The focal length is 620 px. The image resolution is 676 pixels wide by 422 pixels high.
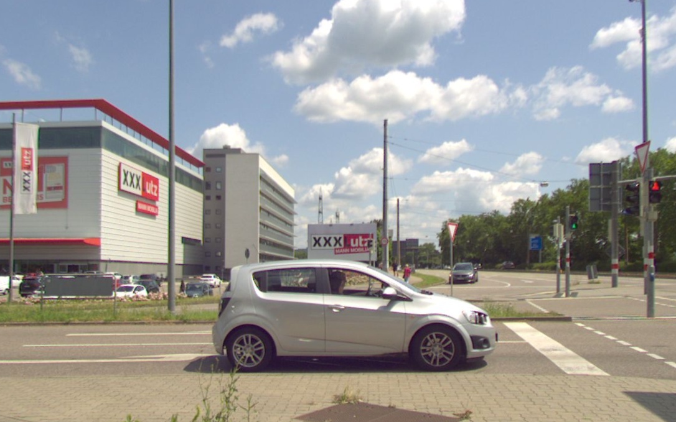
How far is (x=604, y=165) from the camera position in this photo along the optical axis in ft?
107

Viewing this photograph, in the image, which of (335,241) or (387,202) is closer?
(387,202)

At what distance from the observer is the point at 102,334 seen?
1368cm

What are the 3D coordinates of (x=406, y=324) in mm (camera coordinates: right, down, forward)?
(892, 1454, 8110)

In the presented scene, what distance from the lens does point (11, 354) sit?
1062 centimetres

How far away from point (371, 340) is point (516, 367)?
2108mm

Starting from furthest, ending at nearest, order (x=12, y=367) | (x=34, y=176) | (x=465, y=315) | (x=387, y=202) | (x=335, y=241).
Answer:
(x=335, y=241), (x=387, y=202), (x=34, y=176), (x=12, y=367), (x=465, y=315)

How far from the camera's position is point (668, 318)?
49.9ft

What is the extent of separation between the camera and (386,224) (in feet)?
151

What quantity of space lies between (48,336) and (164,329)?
8.44 feet

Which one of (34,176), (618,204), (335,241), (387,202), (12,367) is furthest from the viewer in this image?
(335,241)

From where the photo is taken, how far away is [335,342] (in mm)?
8124

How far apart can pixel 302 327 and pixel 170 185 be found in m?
8.91

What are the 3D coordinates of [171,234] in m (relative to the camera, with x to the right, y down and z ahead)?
(-4.30, 0.59, 15.79)

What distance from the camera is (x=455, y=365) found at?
814 centimetres

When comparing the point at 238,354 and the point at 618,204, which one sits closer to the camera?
the point at 238,354

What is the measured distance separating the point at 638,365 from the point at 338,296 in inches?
165

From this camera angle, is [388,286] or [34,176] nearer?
[388,286]

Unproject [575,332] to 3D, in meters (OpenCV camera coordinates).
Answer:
(4.68, 2.36, 12.44)

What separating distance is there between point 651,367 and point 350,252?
63363mm

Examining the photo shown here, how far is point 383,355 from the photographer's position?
8.14 meters

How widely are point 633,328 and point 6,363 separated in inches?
470

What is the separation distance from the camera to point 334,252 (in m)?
71.7
